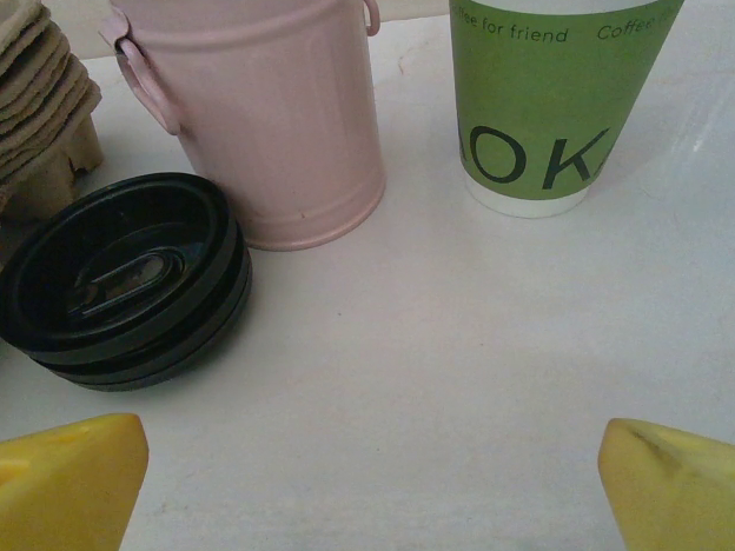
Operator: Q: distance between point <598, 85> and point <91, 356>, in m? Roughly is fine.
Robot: 0.19 m
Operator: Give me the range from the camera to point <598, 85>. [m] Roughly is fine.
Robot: 0.16 m
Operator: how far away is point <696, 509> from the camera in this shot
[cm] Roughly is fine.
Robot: 7 cm
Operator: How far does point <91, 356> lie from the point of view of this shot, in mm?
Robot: 147 mm
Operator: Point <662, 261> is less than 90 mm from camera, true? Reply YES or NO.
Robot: NO
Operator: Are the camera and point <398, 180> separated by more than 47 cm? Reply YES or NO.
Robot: NO
